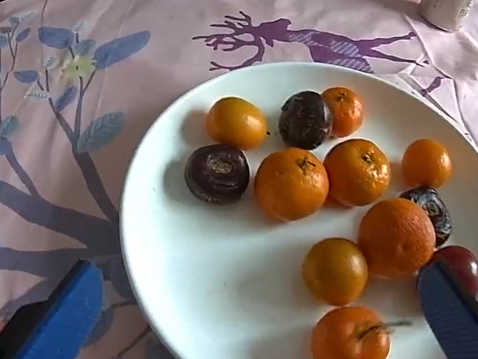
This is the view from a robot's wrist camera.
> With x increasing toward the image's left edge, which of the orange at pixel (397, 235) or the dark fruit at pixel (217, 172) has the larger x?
the dark fruit
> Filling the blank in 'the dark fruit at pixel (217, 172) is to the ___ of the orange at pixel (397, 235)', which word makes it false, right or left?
right
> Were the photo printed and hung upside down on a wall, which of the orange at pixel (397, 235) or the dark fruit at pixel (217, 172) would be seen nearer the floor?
the dark fruit
